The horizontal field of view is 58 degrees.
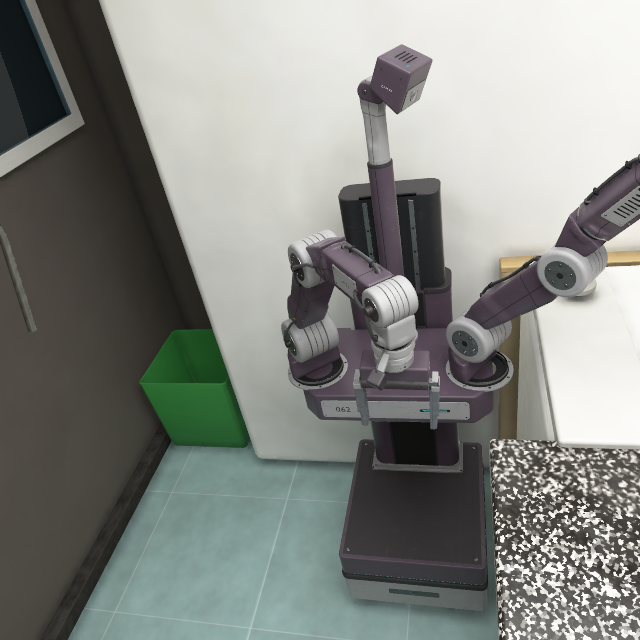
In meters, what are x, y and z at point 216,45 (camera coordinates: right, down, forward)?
(-0.240, -0.637, 1.336)

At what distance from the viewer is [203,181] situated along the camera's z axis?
1.553 metres

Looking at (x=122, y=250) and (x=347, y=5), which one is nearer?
(x=347, y=5)

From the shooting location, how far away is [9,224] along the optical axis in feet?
5.421

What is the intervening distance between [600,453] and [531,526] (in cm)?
18.9

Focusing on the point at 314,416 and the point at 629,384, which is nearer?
the point at 629,384

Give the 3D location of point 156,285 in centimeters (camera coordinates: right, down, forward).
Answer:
(-68.6, -14.5, 241.5)

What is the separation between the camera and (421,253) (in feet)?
4.370

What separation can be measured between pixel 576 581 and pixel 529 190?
923mm

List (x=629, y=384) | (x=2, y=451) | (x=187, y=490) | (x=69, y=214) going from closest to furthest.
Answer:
(x=629, y=384) → (x=2, y=451) → (x=69, y=214) → (x=187, y=490)

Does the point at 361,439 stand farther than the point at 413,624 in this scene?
Yes

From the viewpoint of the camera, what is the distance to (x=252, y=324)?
1.820 m

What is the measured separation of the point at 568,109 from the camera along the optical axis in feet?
4.173

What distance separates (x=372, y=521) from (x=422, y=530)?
0.143m

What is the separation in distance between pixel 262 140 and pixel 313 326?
515mm

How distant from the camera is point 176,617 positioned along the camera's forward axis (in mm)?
1772

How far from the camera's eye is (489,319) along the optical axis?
3.743 feet

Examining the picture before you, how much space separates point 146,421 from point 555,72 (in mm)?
1870

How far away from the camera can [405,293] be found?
844mm

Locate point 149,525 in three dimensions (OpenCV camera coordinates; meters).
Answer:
(-0.614, 0.740, 2.074)

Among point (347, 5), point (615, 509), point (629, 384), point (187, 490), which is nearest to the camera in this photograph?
point (615, 509)

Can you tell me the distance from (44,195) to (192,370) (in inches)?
39.72

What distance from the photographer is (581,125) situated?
4.220ft
